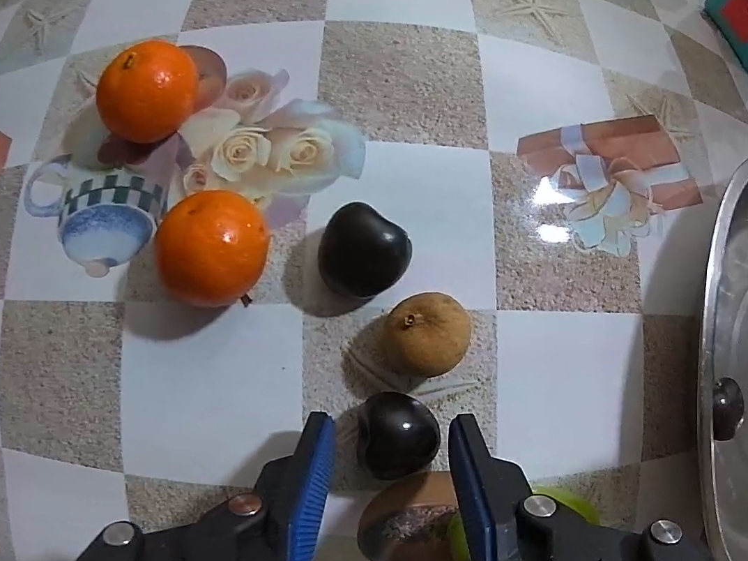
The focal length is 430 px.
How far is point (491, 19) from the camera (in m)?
0.161
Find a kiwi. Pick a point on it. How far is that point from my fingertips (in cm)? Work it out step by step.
Where the fingertips would meet: at (386, 422), depth ~ 13.1 cm
Kiwi: at (428, 331), depth ~ 12.0 cm
Forward = object depth - fingertip depth = 12.0 - 13.1 = -1.1 cm
Right of the fingertips ~ 1.2 cm
Down from the fingertips ~ -2.9 cm
Total distance = sqrt(forward**2 + right**2 + down**2) = sqrt((-1.1)**2 + 1.2**2 + (-2.9)**2) = 3.3 cm
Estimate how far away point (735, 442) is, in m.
0.153
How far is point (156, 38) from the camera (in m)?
0.144
